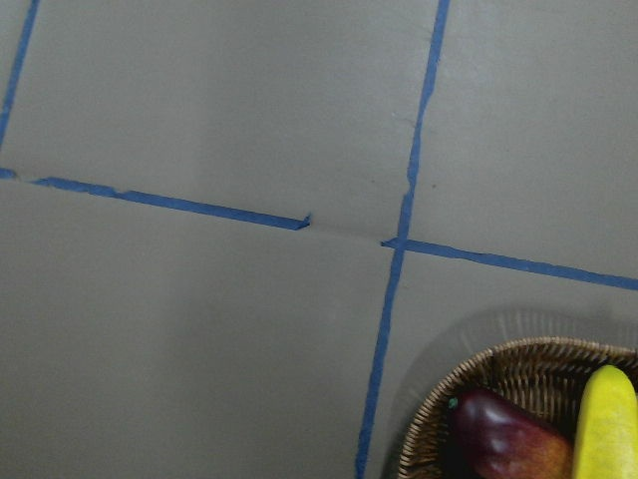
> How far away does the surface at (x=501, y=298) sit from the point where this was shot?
The depth is 40.2 centimetres.
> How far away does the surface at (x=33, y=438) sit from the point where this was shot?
The depth is 40.6 centimetres.
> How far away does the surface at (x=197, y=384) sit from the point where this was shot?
The depth is 40.6 centimetres.
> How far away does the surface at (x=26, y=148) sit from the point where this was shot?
The depth is 43.9 centimetres.
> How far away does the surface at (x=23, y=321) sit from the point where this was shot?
The depth is 41.9 centimetres.
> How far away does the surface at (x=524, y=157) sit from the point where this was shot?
The depth is 41.7 centimetres.
